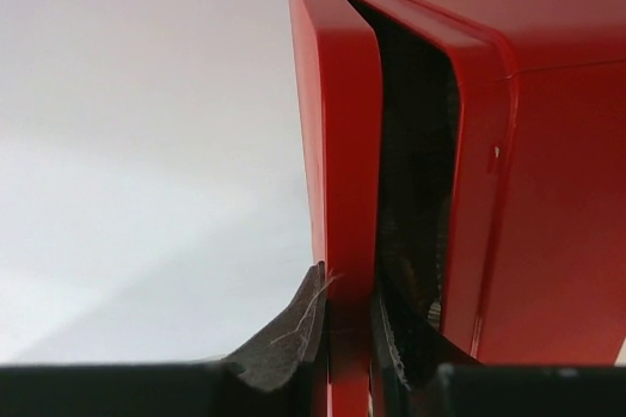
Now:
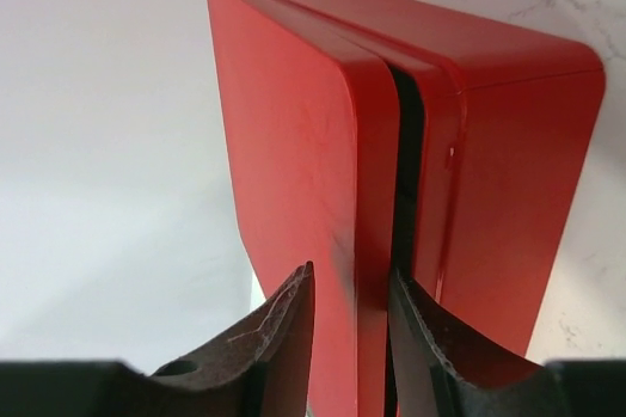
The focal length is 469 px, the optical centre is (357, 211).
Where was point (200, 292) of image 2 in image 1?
[281, 277]
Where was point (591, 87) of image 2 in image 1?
moved
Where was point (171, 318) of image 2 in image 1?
[252, 299]
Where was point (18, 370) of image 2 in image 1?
on the gripper
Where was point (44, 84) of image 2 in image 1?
[138, 65]
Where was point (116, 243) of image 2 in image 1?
[203, 223]
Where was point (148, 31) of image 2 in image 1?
[238, 13]
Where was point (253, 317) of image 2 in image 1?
on the gripper
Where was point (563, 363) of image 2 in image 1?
on the gripper
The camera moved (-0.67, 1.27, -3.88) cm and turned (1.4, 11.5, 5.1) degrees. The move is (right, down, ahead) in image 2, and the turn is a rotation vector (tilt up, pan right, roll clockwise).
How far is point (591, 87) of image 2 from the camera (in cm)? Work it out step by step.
Match in image 1: it moved, so can't triangulate
Estimated depth ≈ 13.8 cm
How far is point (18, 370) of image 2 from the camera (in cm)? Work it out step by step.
Match in image 1: it moves with the camera, so can't triangulate
Estimated depth ≈ 3.4 cm
